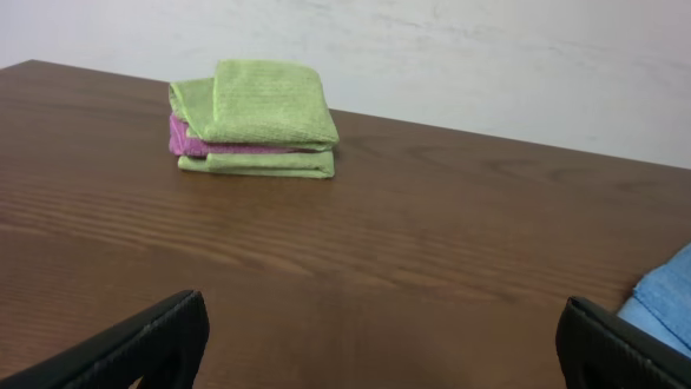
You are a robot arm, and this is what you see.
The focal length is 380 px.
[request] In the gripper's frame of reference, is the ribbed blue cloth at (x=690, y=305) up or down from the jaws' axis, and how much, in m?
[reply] Go 0.191 m down.
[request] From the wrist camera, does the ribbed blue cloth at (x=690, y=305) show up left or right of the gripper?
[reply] For the ribbed blue cloth at (x=690, y=305), it's right.
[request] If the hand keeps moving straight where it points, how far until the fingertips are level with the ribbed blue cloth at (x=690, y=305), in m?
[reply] Roughly 0.195 m.
